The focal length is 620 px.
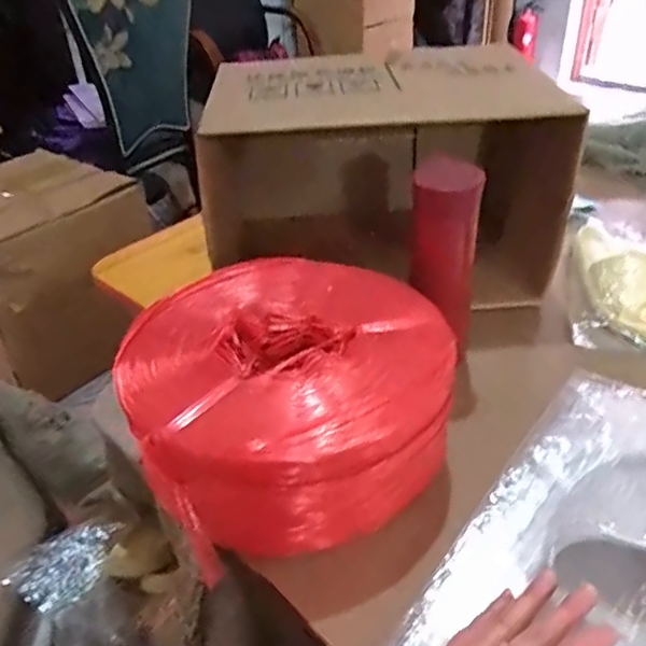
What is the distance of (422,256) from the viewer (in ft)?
2.098

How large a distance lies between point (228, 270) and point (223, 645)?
349 millimetres

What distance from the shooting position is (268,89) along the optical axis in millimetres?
728

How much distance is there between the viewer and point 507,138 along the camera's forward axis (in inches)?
25.60

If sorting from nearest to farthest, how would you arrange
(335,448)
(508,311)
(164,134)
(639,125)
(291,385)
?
1. (335,448)
2. (291,385)
3. (508,311)
4. (639,125)
5. (164,134)

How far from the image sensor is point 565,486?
0.514 meters

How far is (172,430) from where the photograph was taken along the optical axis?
470mm

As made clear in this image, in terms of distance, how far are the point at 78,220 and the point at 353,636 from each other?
4.331 ft

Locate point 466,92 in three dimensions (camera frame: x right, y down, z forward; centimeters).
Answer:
(17.7, -28.5, 76.5)

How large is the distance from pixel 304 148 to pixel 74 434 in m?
0.516

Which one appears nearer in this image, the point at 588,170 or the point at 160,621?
the point at 160,621

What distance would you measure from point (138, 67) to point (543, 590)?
1753mm

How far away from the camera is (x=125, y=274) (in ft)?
3.114

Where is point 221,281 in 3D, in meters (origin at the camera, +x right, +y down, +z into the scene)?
(-0.102, -0.041, 0.620)

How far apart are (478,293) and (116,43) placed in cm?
131.8

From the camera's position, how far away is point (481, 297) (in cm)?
77.4

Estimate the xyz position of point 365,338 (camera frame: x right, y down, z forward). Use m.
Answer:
(0.037, 0.014, 0.539)

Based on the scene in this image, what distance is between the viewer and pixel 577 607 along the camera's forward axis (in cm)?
41.0

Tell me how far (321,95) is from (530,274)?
0.332 metres

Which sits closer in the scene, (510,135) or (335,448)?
(335,448)

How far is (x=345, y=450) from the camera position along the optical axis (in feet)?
1.512

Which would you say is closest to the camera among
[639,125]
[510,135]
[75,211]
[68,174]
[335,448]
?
[335,448]

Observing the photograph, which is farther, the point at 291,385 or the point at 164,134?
the point at 164,134
